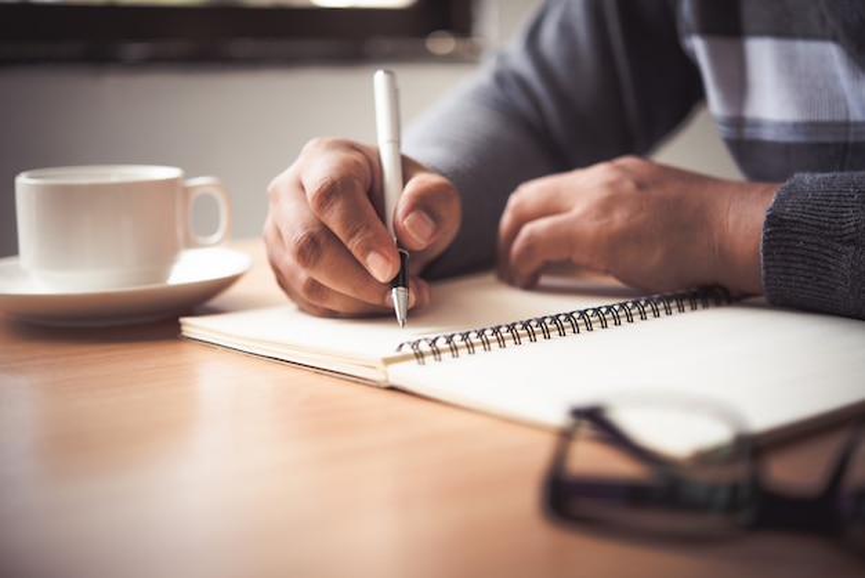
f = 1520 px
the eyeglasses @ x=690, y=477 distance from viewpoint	53 centimetres
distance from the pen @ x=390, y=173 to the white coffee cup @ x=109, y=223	15 centimetres
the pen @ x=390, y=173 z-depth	77 centimetres
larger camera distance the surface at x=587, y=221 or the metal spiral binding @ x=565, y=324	the surface at x=587, y=221
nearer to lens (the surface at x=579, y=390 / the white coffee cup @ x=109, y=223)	the surface at x=579, y=390
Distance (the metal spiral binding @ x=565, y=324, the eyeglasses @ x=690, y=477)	19 centimetres
